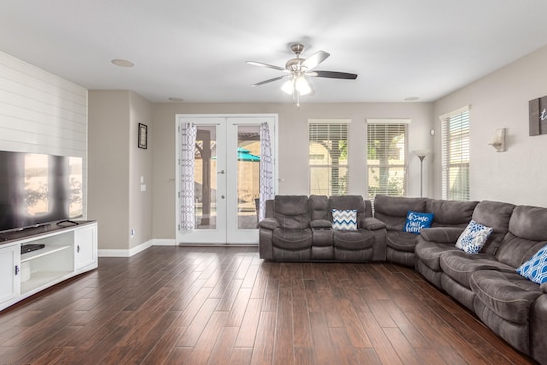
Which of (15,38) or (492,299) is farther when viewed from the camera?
(15,38)

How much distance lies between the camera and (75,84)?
476 cm

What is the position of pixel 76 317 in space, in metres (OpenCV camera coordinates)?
(-1.84, 1.26, 2.95)

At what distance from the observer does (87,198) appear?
510 cm

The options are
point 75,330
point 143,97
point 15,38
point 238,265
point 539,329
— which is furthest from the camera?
point 143,97

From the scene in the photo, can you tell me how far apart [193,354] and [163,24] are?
9.28ft

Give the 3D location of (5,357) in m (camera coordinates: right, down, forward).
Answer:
(-1.95, 1.28, 2.32)

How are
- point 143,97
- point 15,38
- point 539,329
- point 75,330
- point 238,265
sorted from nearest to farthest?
point 539,329 < point 75,330 < point 15,38 < point 238,265 < point 143,97

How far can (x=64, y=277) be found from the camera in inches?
153

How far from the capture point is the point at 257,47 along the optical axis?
330cm

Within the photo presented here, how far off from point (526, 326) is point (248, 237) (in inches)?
175

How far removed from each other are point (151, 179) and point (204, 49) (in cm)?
333

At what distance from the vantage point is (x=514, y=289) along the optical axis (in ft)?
7.52

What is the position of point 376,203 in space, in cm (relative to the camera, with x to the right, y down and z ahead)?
(179, 36, 527)

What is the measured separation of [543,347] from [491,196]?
8.64 ft

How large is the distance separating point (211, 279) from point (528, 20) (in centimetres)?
432

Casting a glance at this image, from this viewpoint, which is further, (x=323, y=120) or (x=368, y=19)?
(x=323, y=120)

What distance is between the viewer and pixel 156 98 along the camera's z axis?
5.60m

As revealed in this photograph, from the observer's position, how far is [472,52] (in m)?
3.41

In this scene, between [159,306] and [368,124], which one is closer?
[159,306]

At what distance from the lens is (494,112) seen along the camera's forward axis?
4.07m

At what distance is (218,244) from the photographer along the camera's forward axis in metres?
6.00

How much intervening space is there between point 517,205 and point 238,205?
4301 millimetres
